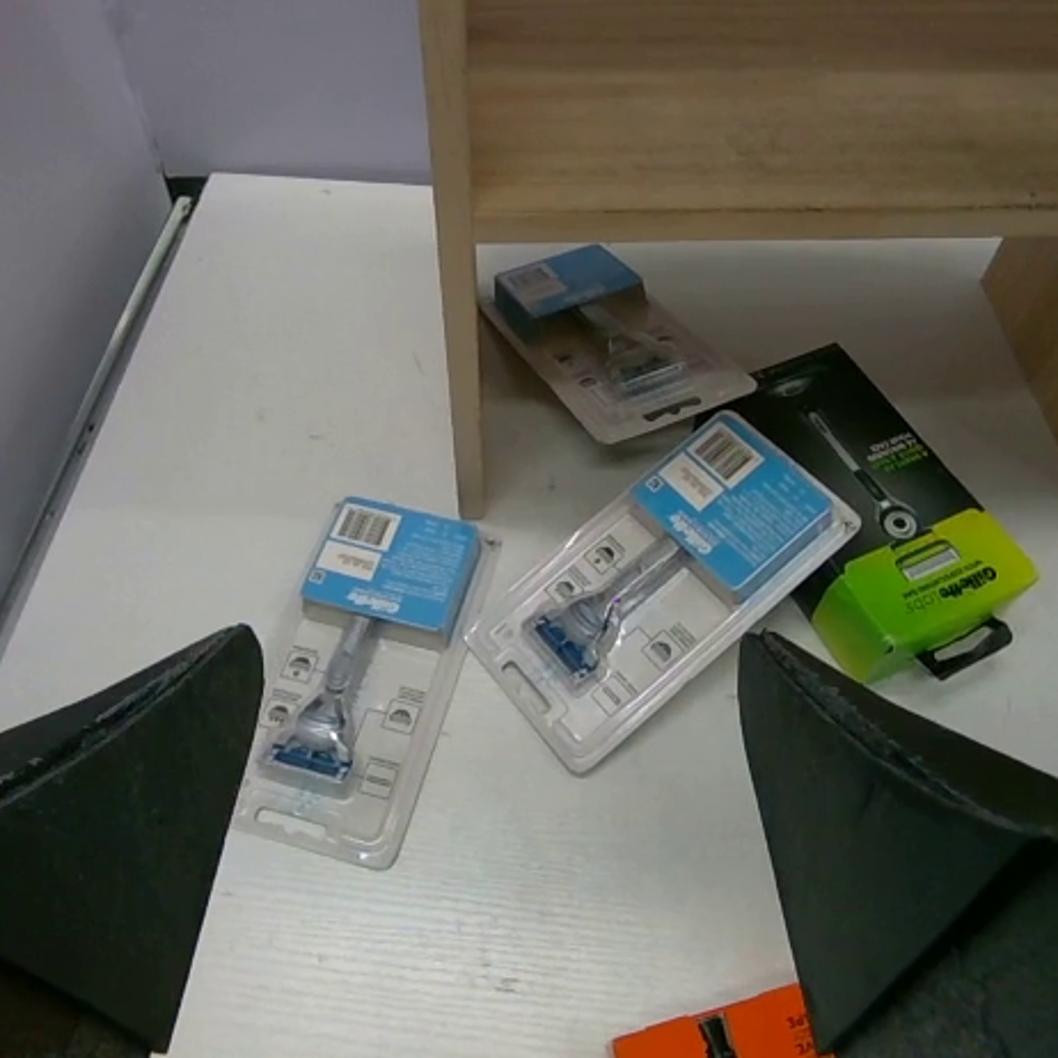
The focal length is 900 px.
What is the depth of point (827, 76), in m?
0.415
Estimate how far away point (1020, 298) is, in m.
0.608
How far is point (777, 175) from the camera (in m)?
0.374
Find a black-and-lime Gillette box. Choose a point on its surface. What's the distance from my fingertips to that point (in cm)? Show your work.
Where the fingertips would meet: pixel (503, 645), depth: about 14.9 cm
Black-and-lime Gillette box: pixel (917, 587), depth: about 45.5 cm
Forward = object depth - fingertip depth = 45.5 - 14.9 = 30.6 cm
Right of the fingertips: about 19.9 cm
Down from the fingertips: about 0.6 cm
Total distance = sqrt(forward^2 + right^2 + down^2) = sqrt(30.6^2 + 19.9^2 + 0.6^2) = 36.5 cm
